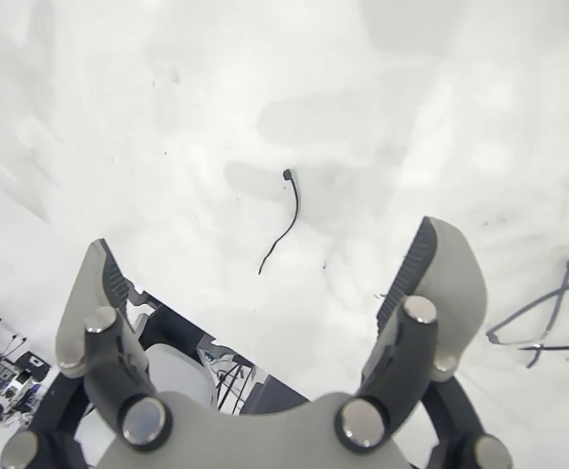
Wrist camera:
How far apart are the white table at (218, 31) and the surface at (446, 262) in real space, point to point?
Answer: 0.127 m
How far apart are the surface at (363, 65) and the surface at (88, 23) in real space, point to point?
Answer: 0.139 m
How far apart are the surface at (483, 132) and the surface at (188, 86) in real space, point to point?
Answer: 0.133 m
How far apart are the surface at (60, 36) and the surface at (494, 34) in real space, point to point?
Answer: 0.203 m
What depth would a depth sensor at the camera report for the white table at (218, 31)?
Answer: 0.123 m
